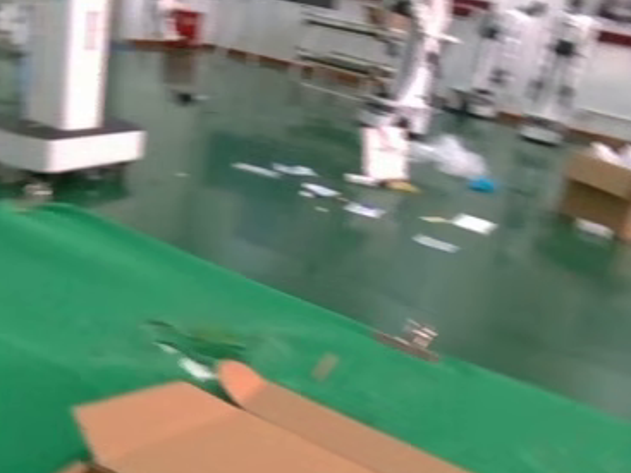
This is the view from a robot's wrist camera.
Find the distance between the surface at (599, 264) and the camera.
3.57 m

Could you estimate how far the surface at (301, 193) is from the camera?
3.76 m

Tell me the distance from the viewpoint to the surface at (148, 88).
5.56 m

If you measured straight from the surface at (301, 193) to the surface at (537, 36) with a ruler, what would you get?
3.35 m

